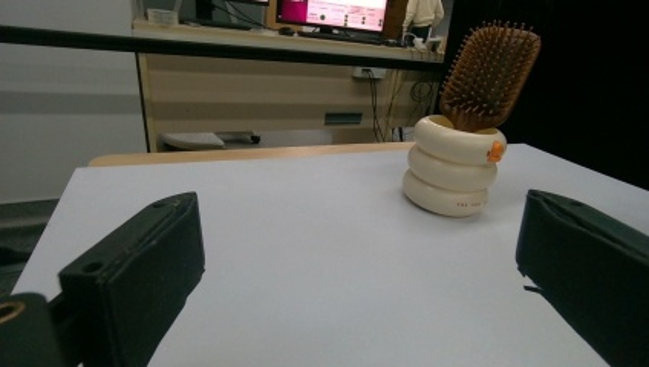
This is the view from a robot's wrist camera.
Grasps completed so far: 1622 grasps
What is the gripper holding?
The gripper isn't holding anything; its jaws are open and empty.
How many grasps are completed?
1622 grasps
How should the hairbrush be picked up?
Grip the brush head gently by its side edges and lift it straight up so the holder doesn't tip.
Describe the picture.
A brown paddle hairbrush stands in a cream ringed holder on a white tabletop between two dark gripper jaws, with a desk and a lit monitor in the background.
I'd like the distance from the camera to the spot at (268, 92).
Roughly 1481 millimeters.
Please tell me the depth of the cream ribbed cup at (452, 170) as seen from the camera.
Maybe 356 millimeters.
